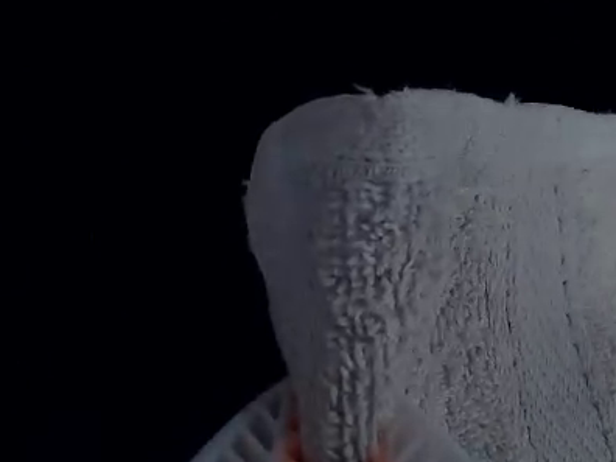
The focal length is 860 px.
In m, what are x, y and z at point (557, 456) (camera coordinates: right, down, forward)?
(0.049, 0.044, 0.157)

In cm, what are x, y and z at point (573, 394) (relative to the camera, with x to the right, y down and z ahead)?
(5.2, 3.2, 15.9)

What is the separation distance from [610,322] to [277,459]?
3.26 inches

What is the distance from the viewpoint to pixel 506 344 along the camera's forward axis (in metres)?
0.157

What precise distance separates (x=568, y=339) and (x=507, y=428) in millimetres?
21

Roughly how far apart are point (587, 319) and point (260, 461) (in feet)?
0.264

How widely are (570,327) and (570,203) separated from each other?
2.5 centimetres

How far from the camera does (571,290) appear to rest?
0.162 meters

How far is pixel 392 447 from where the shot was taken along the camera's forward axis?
11.3 cm

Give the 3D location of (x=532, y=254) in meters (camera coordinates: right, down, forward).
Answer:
(0.043, 0.004, 0.161)

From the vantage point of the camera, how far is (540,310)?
160 mm

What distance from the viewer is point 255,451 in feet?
0.370

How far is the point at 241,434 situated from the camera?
116mm

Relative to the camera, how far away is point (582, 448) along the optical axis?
0.520 ft

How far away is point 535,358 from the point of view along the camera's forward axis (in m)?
0.159

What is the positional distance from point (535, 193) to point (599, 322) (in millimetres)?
29

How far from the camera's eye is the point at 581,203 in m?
0.164
